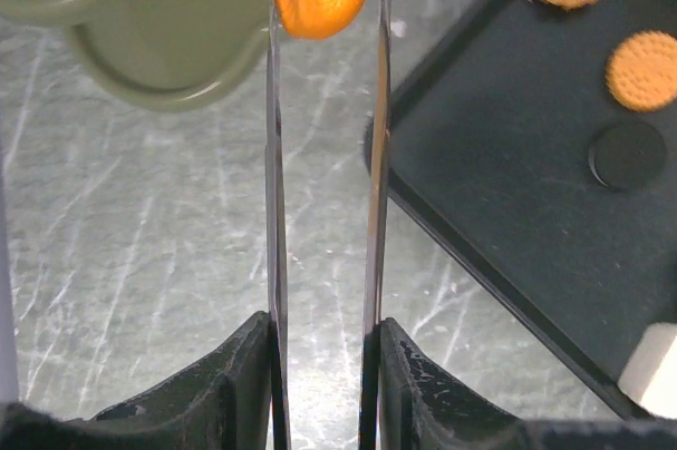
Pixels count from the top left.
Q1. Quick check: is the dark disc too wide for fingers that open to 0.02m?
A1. yes

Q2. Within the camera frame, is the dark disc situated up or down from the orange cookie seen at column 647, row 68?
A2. down

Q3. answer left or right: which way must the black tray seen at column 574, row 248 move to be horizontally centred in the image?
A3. left

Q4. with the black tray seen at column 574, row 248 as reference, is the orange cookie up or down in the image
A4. up

